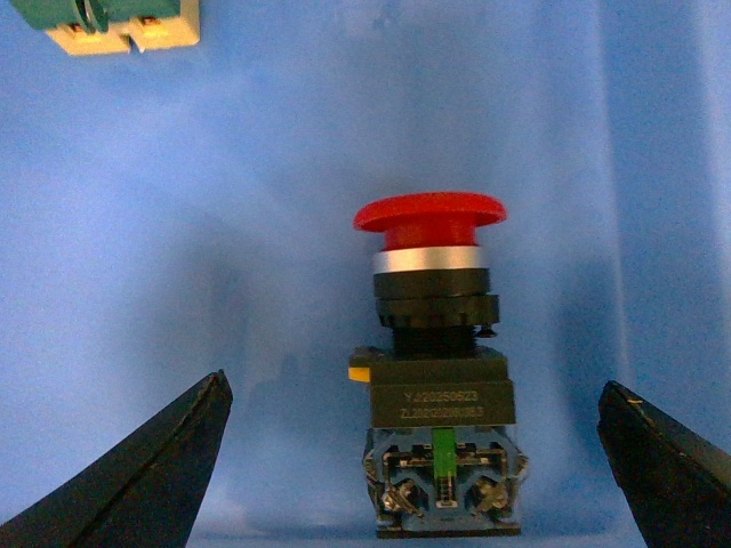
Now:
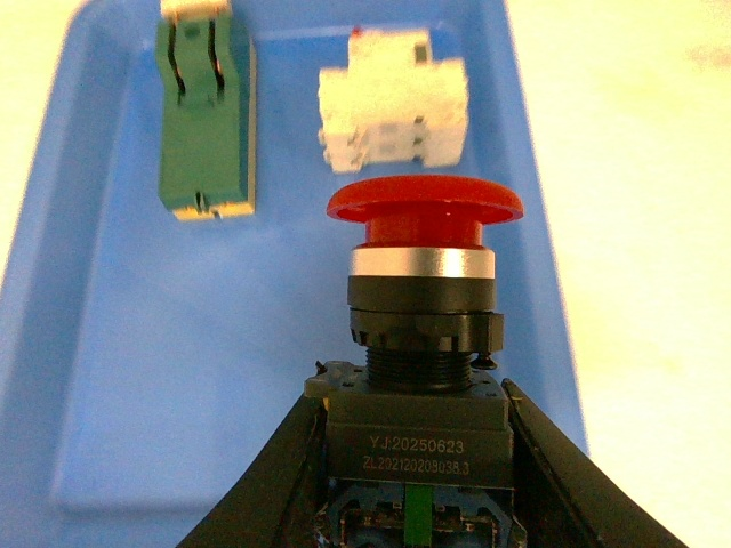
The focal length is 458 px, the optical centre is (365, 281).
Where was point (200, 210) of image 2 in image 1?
[90, 28]
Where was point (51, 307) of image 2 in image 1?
out of view
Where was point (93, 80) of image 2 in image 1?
out of view
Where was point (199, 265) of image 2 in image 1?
[108, 136]
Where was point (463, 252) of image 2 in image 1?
moved
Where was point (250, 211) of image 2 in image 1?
[192, 40]
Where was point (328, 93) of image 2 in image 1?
out of view
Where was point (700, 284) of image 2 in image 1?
out of view
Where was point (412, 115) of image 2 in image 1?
out of view
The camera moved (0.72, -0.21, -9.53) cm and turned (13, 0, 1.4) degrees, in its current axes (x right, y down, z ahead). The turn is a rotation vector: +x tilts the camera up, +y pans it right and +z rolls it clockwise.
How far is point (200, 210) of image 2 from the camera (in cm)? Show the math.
Match in image 1: (90, 28)
Lens distortion: small
Corrected for the turn = (90, 28) rotated by (-13, 0, -1.4) degrees = (110, 156)
Parallax in x = 110 - 200 = -90 px
Pixels from centre = 110 - 365 = -255 px
Depth = (focal length * move right - pixels from centre * move ahead) / parallax = (458 * 0.72 - (-255) * (-9.53)) / (-90) = (329.76 - 2430.15) / (-90) = -2100.39 / (-90) = 23.3 cm
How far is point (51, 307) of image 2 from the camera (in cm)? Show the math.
Match in image 1: out of view, so can't triangulate
Estimated depth ~ 22.0 cm
